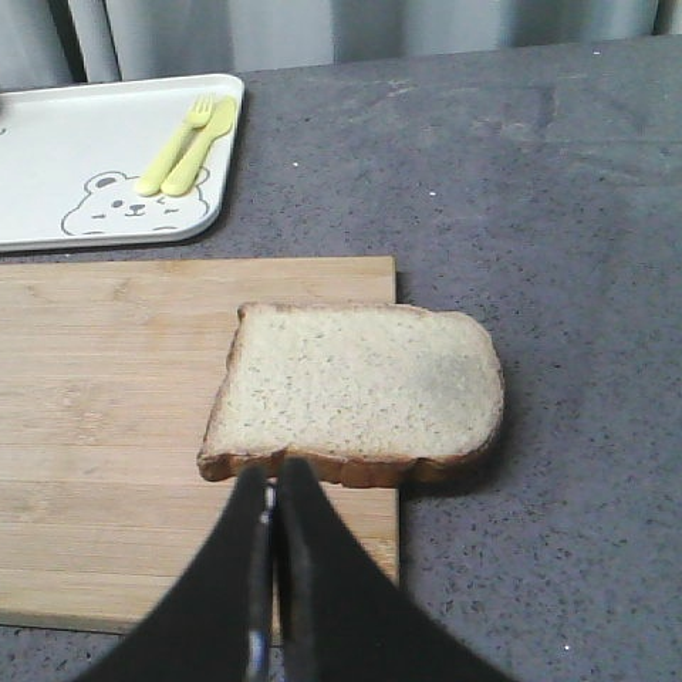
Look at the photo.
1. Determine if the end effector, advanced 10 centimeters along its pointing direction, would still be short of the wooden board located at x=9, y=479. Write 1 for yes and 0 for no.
1
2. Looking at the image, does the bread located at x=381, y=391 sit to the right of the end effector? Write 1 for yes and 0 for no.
1
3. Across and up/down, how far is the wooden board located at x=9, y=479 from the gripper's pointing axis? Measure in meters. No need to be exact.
Move the gripper 0.13 meters left and 0.12 meters down.
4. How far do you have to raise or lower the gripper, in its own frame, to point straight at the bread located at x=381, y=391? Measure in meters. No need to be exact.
The up/down move of the end effector in its own frame that lines it up with the bread located at x=381, y=391 is 0.08 meters down.
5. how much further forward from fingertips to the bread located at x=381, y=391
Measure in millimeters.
About 204 millimeters, forward only.
